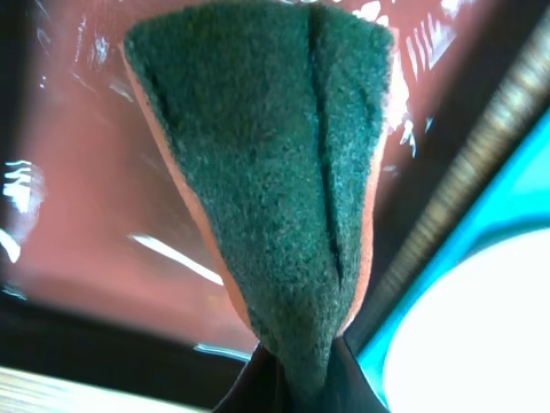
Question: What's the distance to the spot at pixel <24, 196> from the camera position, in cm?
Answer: 18.9 cm

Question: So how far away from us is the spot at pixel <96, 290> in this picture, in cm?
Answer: 21.4 cm

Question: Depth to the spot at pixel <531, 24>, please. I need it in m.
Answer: 0.158 m

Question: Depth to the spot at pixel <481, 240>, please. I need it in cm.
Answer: 19.3 cm

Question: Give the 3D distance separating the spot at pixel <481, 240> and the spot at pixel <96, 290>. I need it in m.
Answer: 0.214 m

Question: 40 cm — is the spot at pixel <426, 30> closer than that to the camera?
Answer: yes

